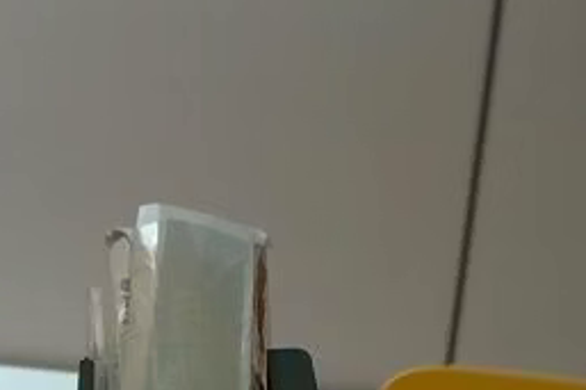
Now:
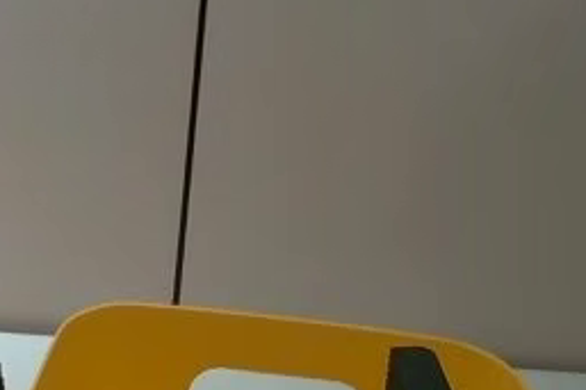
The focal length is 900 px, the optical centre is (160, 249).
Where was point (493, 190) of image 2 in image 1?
out of view
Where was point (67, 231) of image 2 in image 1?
[345, 292]
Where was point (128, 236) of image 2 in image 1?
[408, 296]
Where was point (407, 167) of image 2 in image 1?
out of view
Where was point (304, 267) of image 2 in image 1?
out of view
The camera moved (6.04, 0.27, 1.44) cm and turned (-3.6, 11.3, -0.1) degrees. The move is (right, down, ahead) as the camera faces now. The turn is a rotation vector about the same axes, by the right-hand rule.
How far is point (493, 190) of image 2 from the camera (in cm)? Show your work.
Match in image 1: out of view, so can't triangulate
Estimated depth ≈ 51.8 cm
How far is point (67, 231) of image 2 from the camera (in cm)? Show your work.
Match in image 1: (345, 292)
Lens distortion: small
Without the rotation = (345, 292) rotated by (3.6, -11.3, 0.1) degrees = (165, 235)
Parallax in x = 165 − 67 = 98 px
Pixels from centre = 165 − 160 = 5 px
Depth = (focal length × move right − pixels from centre × move ahead) ÷ parallax = (900 × 6.04 − 5 × 1.44) ÷ 98 = (5436 − 7.2) ÷ 98 = 5428.8 ÷ 98 = 55.4 cm
